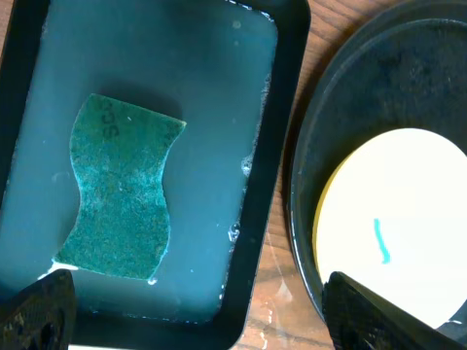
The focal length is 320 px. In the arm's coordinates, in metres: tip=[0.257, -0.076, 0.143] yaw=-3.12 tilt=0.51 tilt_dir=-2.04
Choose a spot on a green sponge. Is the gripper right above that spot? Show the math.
Green sponge: at (125, 135)
Where the gripper would land: (146, 217)
Gap right in the picture ≈ -0.017 m
Gap up in the picture ≈ 0.060 m
Picture right, in the arm's axes = (cos(yaw), sin(yaw)) = (cos(-3.12), sin(-3.12)) = (-1.000, -0.022)
Picture up, in the arm's axes = (-sin(yaw), cos(yaw)) = (0.022, -1.000)
Move = gap right × picture right + gap up × picture up = -0.017 × (-1.000, -0.022) + 0.060 × (0.022, -1.000) = (0.018, -0.060) m
Target = tip + move = (0.257, -0.076) + (0.018, -0.060) = (0.275, -0.136) m
Distance to move = √(0.018² + (-0.060)²) = 0.063 m
Lined up (within 0.02 m)? 0.063 ≥ 0.02, so no
